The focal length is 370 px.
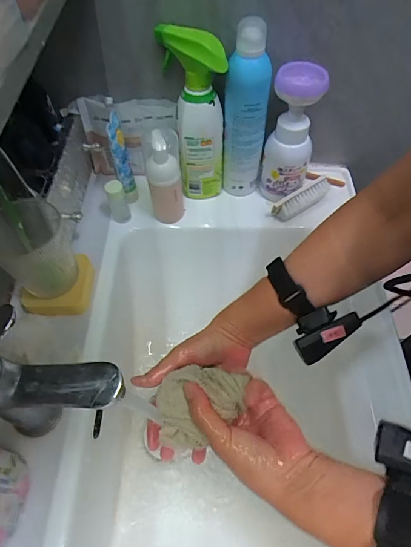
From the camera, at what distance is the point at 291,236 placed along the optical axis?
586mm

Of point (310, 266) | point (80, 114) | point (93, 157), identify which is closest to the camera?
point (310, 266)

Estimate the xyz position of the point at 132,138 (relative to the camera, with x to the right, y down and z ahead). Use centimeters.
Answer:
(-11.2, -20.8, 57.3)

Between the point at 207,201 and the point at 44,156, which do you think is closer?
the point at 44,156

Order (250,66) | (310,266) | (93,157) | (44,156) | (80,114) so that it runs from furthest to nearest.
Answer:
(93,157), (80,114), (44,156), (250,66), (310,266)

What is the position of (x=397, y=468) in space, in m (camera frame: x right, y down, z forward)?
(0.147, 0.149, 0.285)

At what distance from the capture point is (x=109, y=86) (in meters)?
0.553

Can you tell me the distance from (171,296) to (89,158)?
0.855 feet

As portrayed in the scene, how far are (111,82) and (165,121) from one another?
93 mm

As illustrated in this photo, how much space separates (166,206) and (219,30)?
247 mm

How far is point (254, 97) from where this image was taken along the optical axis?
1.526ft

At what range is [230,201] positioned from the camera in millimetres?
601

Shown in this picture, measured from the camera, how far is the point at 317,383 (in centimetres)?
46.3

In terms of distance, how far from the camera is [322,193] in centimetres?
57.8

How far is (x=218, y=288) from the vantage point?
2.017 feet

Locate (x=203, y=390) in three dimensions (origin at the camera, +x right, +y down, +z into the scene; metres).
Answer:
(-0.001, 0.109, 0.347)

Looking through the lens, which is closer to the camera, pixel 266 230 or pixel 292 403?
pixel 292 403

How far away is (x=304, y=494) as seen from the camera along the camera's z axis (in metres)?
0.299

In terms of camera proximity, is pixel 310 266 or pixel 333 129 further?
pixel 333 129

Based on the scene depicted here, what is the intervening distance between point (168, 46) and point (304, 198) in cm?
27.3

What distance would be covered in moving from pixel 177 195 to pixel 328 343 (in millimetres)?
330

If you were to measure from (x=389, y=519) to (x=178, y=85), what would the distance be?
1.688 ft

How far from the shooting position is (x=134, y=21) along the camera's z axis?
584 millimetres
